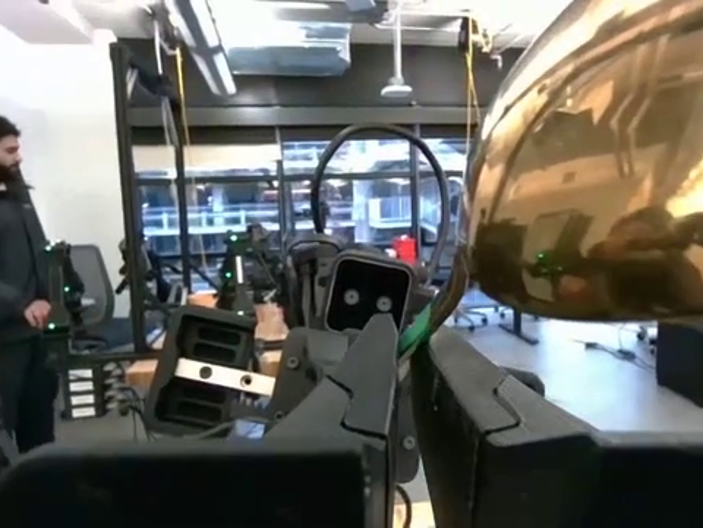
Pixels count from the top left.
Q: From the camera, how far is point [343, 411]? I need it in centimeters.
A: Depth: 6.5 cm.
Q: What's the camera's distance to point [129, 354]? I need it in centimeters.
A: Estimated at 164.5 cm.
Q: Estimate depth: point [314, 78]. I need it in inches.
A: It's 179.5 in away.
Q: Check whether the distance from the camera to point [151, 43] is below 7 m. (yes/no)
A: Yes
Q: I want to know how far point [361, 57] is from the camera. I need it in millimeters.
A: Roughly 4538 mm from the viewpoint.
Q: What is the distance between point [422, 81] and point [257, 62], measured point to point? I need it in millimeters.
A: approx 1546 mm
